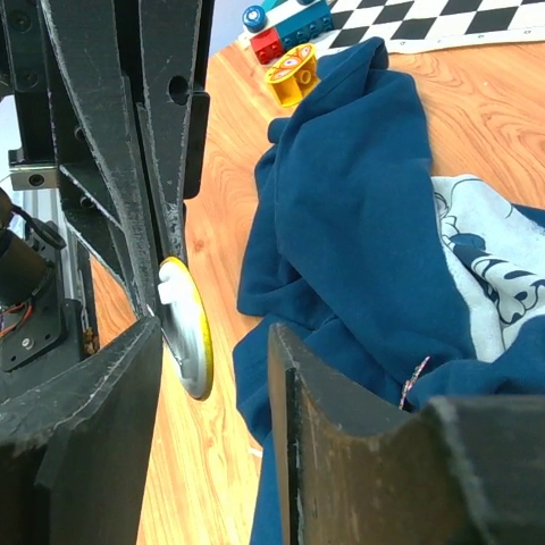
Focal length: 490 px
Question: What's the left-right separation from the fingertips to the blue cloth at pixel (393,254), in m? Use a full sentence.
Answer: Laterally, the blue cloth at pixel (393,254) lies away from the gripper tips by 0.11 m to the right.

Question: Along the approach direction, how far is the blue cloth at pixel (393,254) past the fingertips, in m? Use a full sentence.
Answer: The gripper's remaining advance to be level with the blue cloth at pixel (393,254) is 0.12 m.

